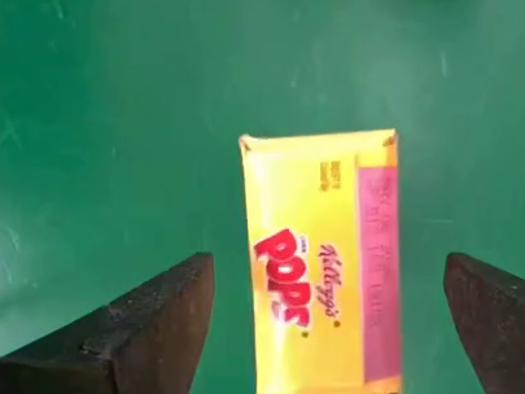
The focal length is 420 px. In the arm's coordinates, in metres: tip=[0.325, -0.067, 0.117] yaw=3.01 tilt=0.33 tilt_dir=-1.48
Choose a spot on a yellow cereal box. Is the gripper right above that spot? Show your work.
Yellow cereal box: at (322, 179)
Spot straight below the gripper: (331, 270)
Gap right in the picture ≈ -0.002 m
Gap up in the picture ≈ 0.024 m
Picture right, in the arm's axes = (cos(yaw), sin(yaw)) = (cos(3.01), sin(3.01)) = (-0.991, 0.131)
Picture up, in the arm's axes = (-sin(yaw), cos(yaw)) = (-0.131, -0.991)
Move = gap right · picture right + gap up · picture up = -0.002 · (-0.991, 0.131) + 0.024 · (-0.131, -0.991) = (-0.001, -0.024) m
Target = tip + move = (0.325, -0.067) + (-0.001, -0.024) = (0.324, -0.091) m
Length of the move = √((-0.001)² + (-0.024)²) = 0.024 m
Lined up (within 0.02 m)? 0.024 ≥ 0.02, so no
